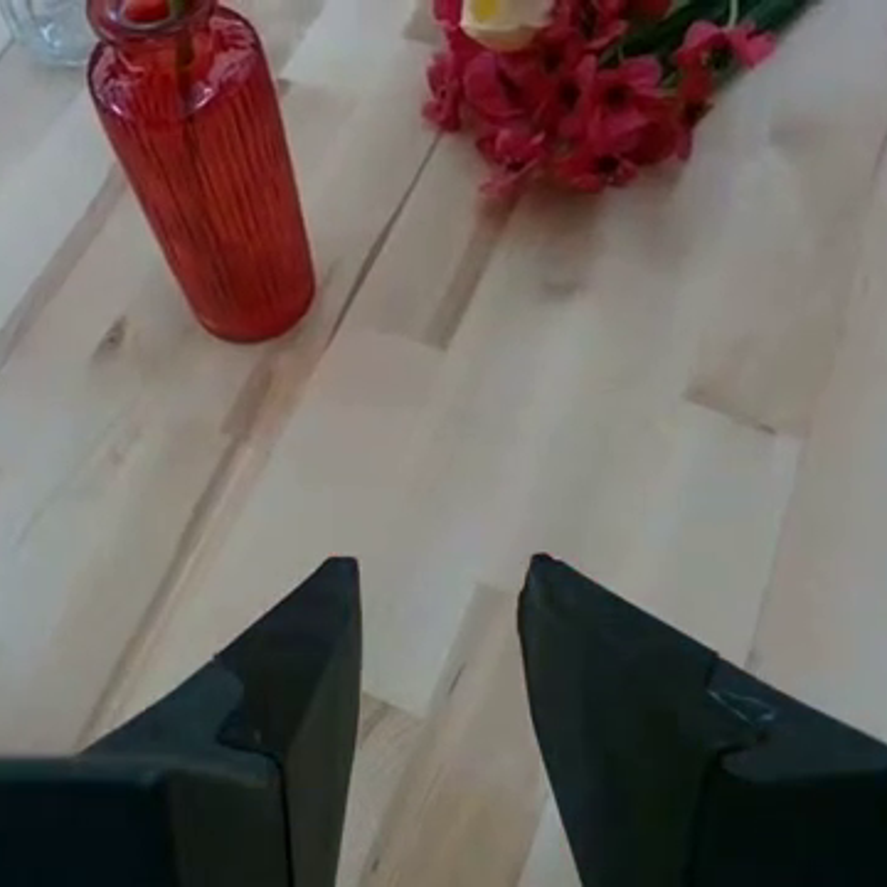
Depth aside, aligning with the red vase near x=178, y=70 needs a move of 6 centimeters to the left and 8 centimeters up.
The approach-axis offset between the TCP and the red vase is 14 centimeters.
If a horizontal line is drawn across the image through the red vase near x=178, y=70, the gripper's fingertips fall below it.
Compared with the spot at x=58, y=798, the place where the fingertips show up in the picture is higher.
